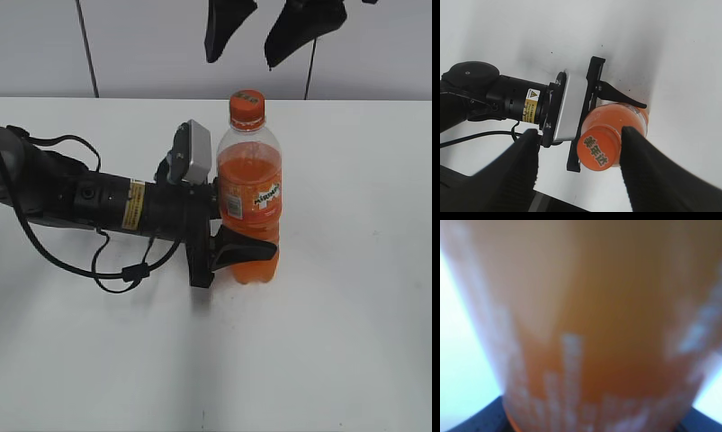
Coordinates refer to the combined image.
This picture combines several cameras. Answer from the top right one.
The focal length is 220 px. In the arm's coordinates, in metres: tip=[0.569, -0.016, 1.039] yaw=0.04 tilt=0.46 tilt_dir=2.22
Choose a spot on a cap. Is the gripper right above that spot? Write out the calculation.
Cap: pixel (598, 149)
Going straight down, the gripper lands at: (592, 131)
Offset right in the picture ≈ 0.005 m
Offset up in the picture ≈ -0.011 m
Picture right, in the arm's axes = (cos(yaw), sin(yaw)) = (cos(0.04), sin(0.04)) = (0.999, 0.040)
Picture up, in the arm's axes = (-sin(yaw), cos(yaw)) = (-0.040, 0.999)
Move = offset right · picture right + offset up · picture up = 0.005 · (0.999, 0.040) + (-0.011) · (-0.040, 0.999) = (0.005, -0.011) m
Target = tip + move = (0.569, -0.016) + (0.005, -0.011) = (0.574, -0.027) m
Distance to move = √(0.005² + (-0.011)²) = 0.012 m
Lined up (within 0.02 m)? 0.012 < 0.02, so yes
